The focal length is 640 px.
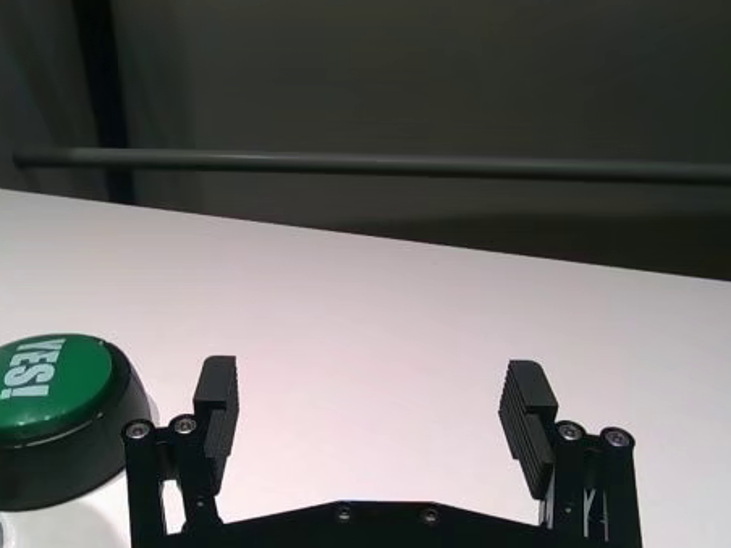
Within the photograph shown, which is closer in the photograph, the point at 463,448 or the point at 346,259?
the point at 463,448

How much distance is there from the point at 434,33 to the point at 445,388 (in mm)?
639

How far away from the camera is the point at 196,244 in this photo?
0.458 meters

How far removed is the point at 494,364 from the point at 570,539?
0.227 meters

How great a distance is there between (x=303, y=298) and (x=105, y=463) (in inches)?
6.74

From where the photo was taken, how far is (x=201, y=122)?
3.109 feet

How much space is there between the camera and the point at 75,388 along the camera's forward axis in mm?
242

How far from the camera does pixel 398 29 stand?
2.758 ft

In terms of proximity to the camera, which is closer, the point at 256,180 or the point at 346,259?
the point at 346,259

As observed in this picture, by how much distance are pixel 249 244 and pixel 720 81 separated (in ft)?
2.189

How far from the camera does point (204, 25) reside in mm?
874

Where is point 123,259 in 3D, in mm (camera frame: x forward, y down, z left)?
(436, -10, 169)

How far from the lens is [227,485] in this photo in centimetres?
25.9

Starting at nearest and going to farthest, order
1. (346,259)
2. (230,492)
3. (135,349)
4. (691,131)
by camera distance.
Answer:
(230,492) < (135,349) < (346,259) < (691,131)

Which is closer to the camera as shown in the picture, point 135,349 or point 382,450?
point 382,450

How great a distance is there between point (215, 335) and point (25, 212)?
0.254 metres

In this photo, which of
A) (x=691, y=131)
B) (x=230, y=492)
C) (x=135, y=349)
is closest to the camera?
(x=230, y=492)

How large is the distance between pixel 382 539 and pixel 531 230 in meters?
0.864

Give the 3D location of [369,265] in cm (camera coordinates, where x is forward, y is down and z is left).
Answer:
(43.5, -0.5, -0.2)

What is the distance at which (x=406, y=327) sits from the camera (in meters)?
0.366

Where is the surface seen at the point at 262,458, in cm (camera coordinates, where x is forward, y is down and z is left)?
(27.2, 8.0, 4.5)

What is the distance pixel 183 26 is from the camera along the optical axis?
0.881 metres

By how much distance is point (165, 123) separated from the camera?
0.961 metres
